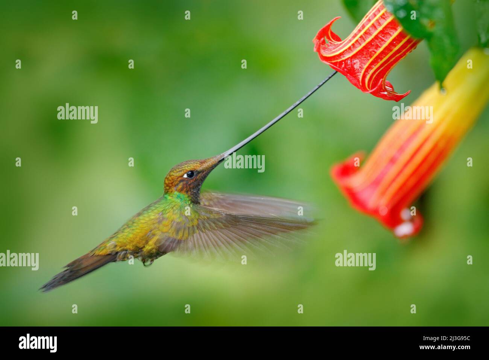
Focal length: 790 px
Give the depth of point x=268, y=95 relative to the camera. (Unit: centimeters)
Maybe 66.8 cm.
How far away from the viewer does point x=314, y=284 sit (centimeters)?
That's 66.1 cm.
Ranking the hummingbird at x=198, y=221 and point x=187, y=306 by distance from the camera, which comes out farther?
Point x=187, y=306, it's more distant.
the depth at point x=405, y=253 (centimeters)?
It's about 64.1 cm away.
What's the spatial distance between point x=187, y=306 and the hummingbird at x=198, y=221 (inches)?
Roughly 8.7 in in a straight line.
